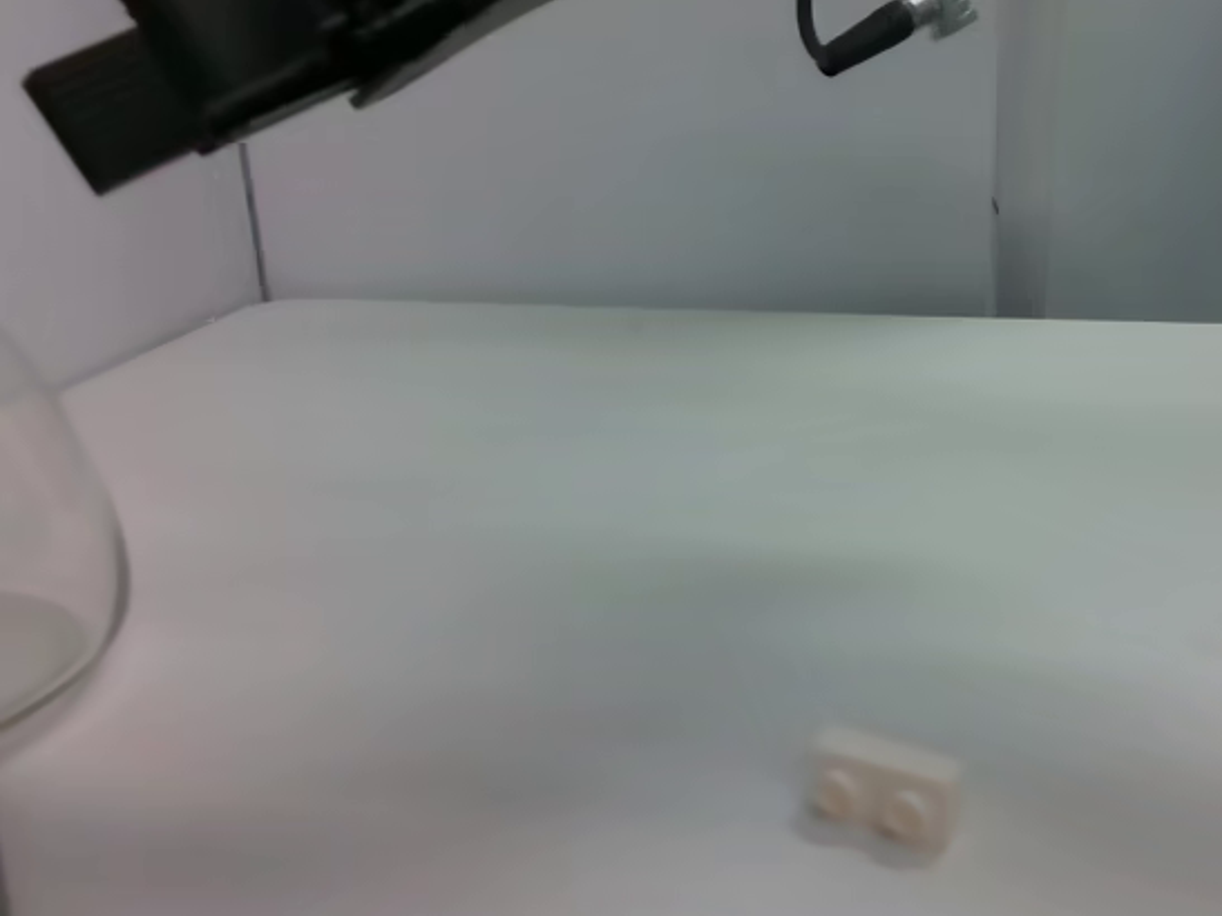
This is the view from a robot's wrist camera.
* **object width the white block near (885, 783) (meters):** 0.018
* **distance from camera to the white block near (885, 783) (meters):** 0.283
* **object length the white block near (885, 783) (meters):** 0.034
